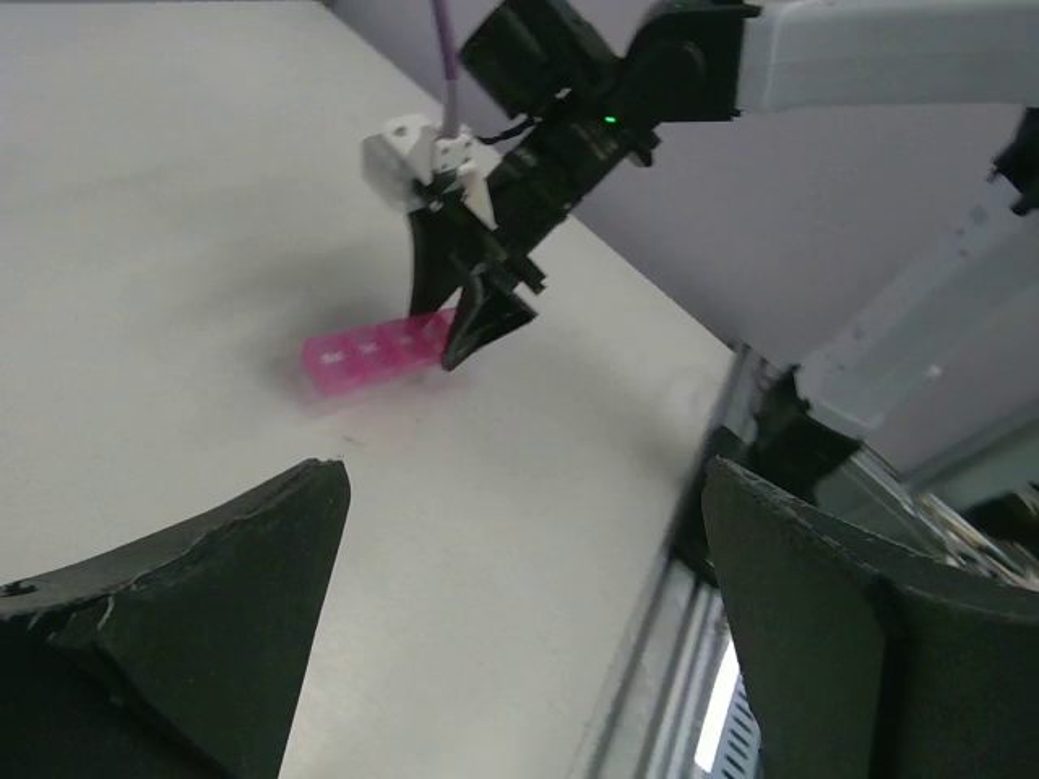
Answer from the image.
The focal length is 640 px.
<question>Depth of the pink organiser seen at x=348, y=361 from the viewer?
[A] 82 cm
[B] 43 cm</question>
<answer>B</answer>
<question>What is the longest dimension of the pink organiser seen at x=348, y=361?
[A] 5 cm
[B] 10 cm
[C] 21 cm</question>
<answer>B</answer>
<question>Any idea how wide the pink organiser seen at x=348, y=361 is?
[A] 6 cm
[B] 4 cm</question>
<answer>B</answer>
